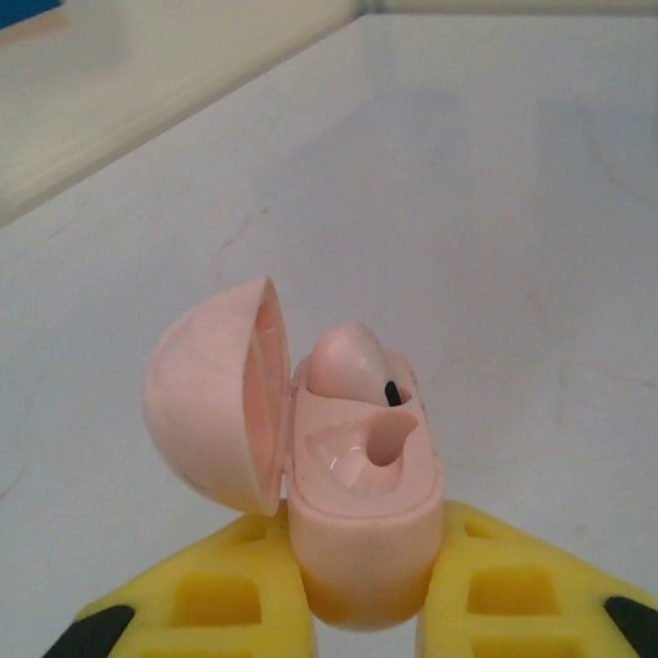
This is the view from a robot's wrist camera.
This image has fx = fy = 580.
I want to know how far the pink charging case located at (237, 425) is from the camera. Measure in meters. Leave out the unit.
0.065
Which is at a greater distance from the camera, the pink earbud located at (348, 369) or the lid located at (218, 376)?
pink earbud
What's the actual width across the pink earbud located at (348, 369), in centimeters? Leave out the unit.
1.2
